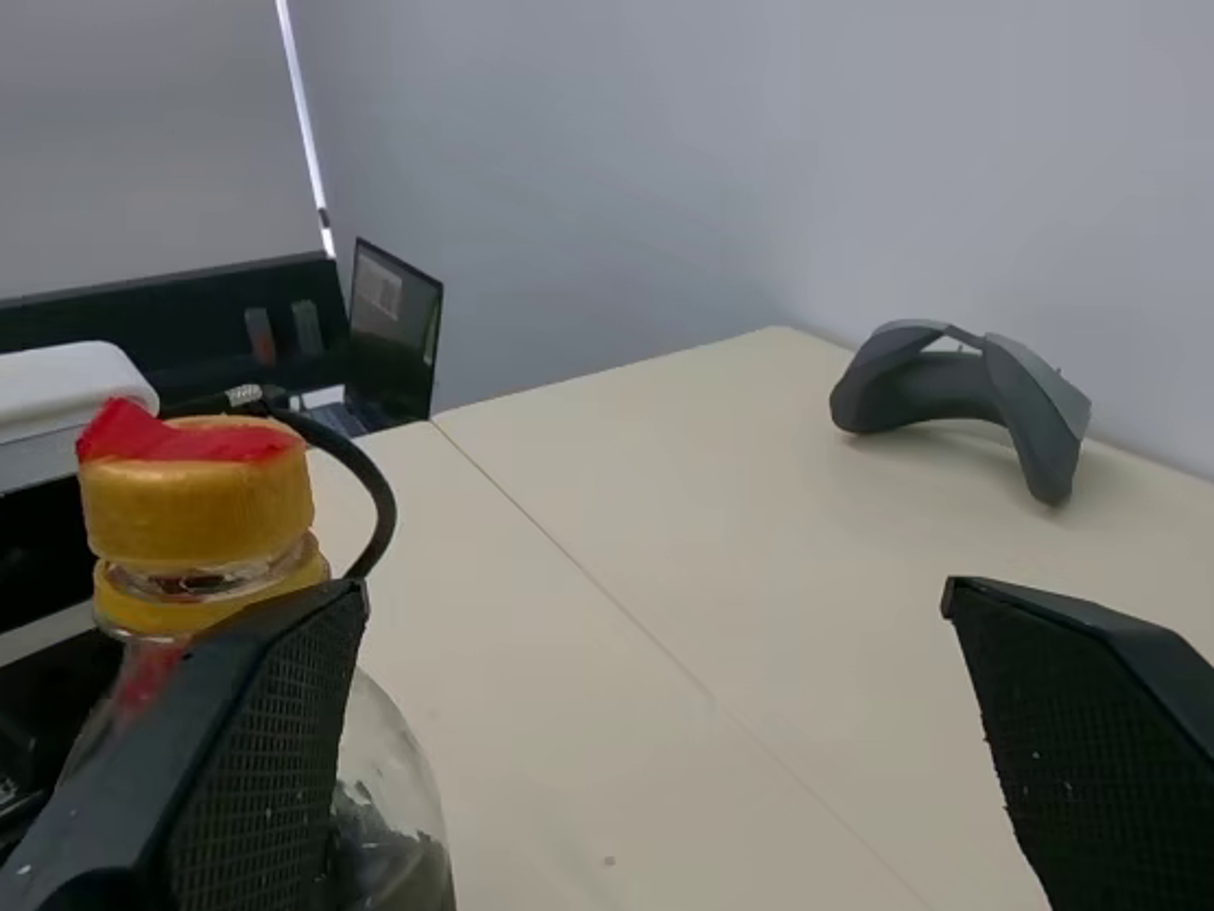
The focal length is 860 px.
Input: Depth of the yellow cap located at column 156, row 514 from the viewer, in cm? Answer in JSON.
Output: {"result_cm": 10.1}
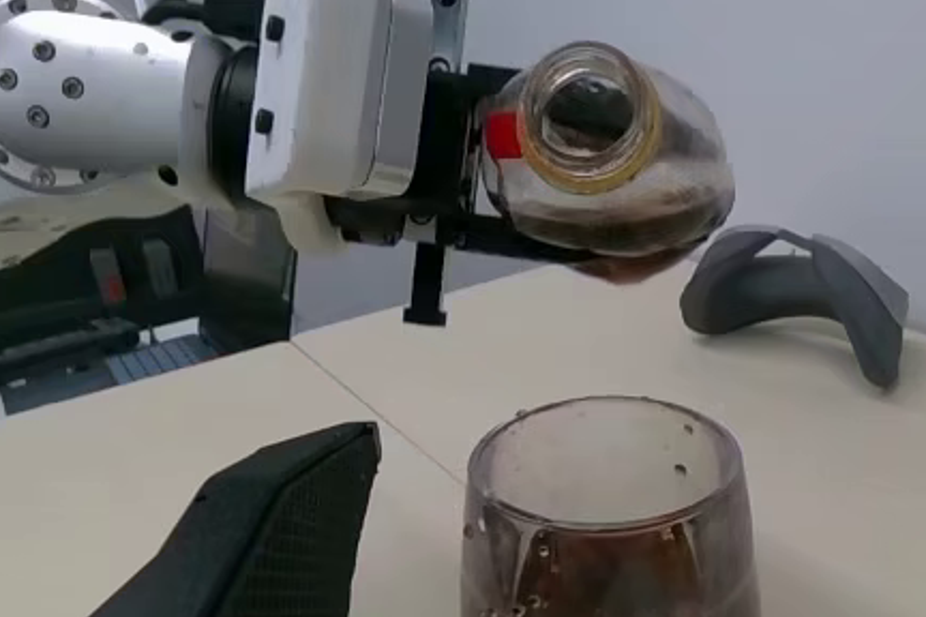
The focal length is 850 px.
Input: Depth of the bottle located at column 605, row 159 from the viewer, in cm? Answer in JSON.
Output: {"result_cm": 19.2}
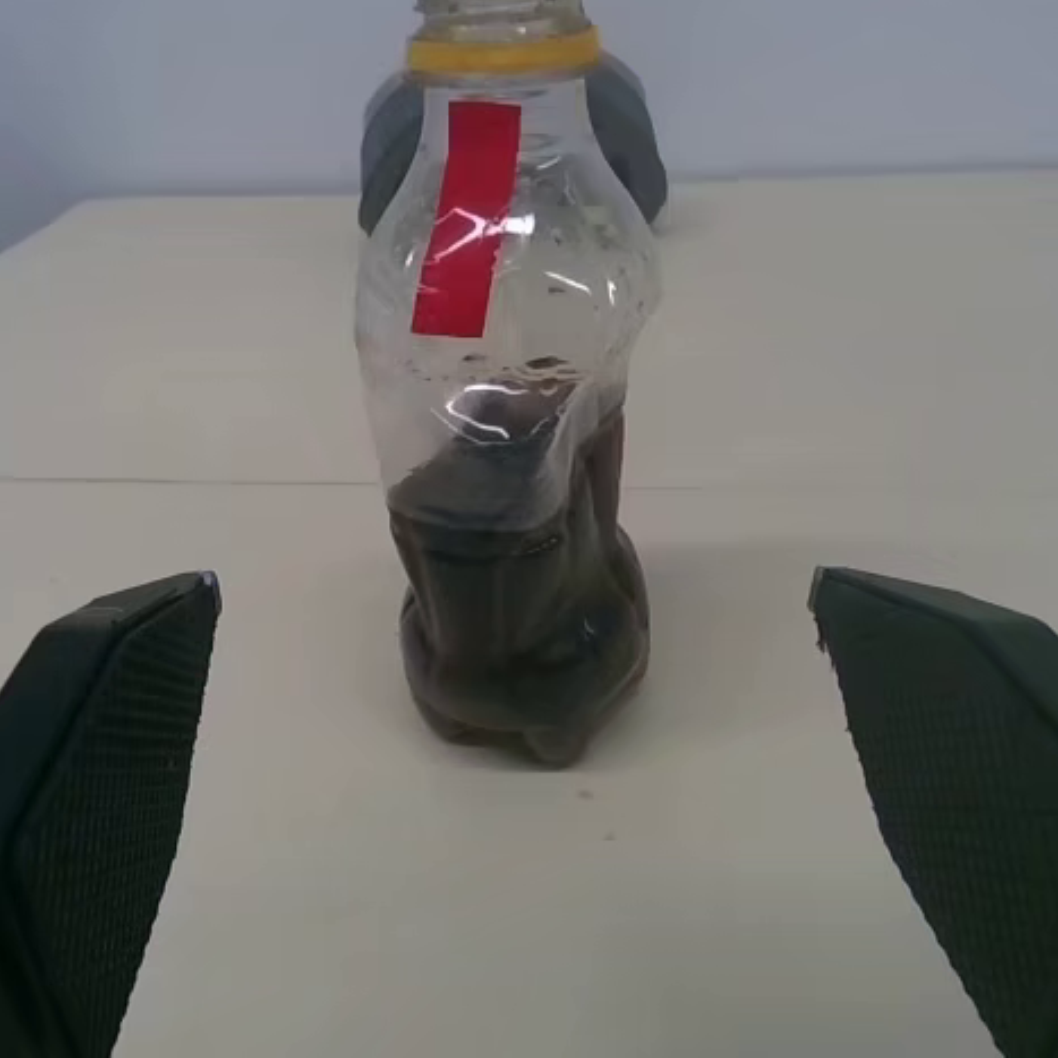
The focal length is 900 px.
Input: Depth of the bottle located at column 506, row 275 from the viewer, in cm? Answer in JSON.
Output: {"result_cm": 14.7}
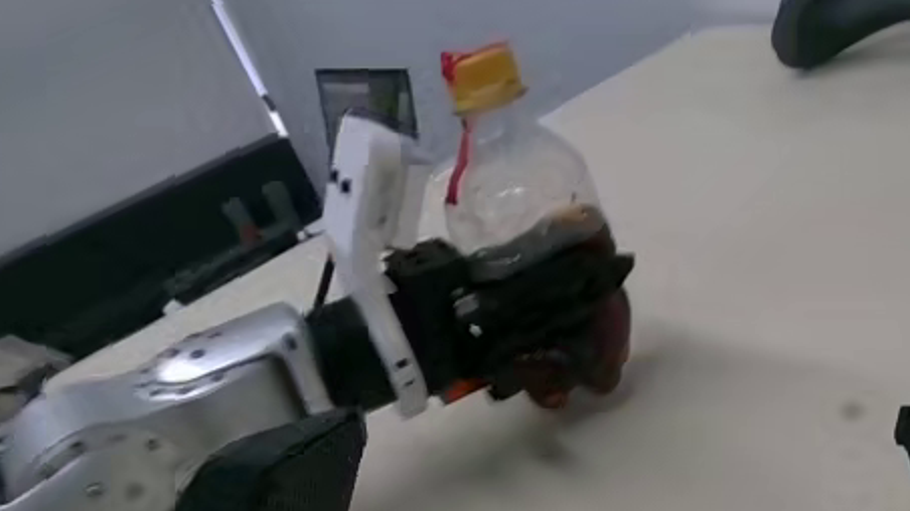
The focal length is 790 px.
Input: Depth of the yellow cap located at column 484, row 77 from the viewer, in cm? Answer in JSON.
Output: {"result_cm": 32.2}
